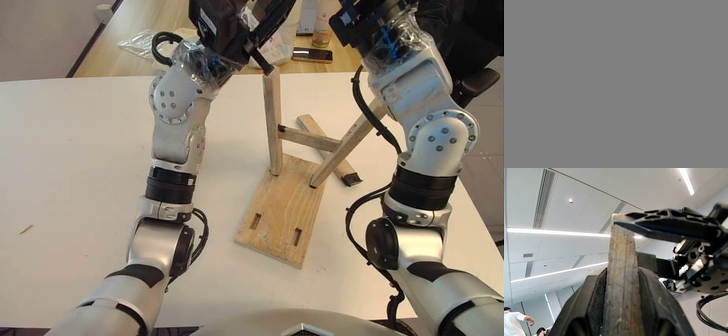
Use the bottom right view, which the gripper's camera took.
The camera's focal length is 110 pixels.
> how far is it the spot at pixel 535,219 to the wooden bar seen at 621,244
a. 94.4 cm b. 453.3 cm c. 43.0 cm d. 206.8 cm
d. 206.8 cm
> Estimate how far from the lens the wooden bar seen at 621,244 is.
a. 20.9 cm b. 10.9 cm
b. 10.9 cm
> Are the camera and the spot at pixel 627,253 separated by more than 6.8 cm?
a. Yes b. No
a. Yes
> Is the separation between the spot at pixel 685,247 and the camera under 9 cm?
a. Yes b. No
b. No
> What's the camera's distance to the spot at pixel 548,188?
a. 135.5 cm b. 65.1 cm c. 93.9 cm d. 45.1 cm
a. 135.5 cm
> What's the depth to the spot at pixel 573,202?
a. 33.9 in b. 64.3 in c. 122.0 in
b. 64.3 in
